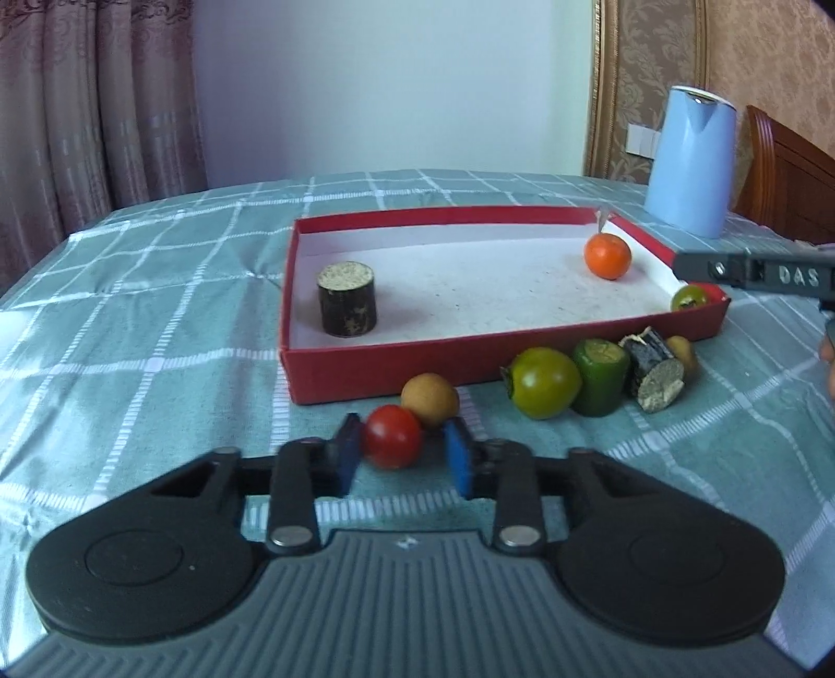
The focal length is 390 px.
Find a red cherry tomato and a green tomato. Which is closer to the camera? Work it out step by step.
Red cherry tomato: pixel (392, 436), depth ~ 14.4 cm
Green tomato: pixel (543, 379), depth ~ 16.9 cm
Comparison: 14.4 < 16.9
Closer to the camera: red cherry tomato
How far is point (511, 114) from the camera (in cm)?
101.3
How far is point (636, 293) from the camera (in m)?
0.29
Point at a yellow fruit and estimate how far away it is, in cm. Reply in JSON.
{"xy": [427, 396], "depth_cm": 16.6}
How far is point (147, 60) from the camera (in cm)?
73.4
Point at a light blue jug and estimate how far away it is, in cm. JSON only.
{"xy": [688, 191], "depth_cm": 45.6}
